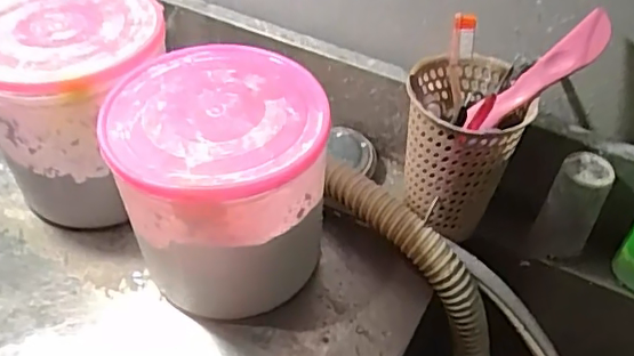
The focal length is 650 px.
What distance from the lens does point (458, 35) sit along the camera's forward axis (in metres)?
0.502

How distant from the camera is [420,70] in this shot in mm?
537

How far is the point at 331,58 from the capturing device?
620mm

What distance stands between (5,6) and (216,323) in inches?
12.34

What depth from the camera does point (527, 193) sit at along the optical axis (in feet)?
2.016

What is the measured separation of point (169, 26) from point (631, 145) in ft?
1.530

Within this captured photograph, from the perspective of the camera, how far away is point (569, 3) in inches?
20.00

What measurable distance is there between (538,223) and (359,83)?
20.9 centimetres

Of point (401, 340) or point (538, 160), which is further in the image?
point (538, 160)

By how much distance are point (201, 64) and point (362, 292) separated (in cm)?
22.8

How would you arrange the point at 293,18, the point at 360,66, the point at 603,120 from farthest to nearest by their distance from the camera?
the point at 293,18 → the point at 360,66 → the point at 603,120

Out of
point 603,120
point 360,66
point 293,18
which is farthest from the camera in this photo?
point 293,18

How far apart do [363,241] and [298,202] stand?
14.8 cm

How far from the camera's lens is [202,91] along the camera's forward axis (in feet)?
1.577

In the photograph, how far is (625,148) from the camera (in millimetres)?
542

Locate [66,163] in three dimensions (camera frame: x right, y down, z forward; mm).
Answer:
(-202, -11, 533)

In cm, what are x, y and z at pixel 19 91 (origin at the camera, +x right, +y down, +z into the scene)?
(-21.0, -6.1, 47.1)

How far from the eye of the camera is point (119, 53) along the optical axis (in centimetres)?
50.7

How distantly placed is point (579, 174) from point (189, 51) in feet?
1.062

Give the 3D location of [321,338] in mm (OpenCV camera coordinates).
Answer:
(4, 130, 525)

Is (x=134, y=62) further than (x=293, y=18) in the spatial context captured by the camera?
No

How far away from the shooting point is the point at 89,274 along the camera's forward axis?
22.31 inches

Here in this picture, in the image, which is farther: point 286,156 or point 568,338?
point 568,338
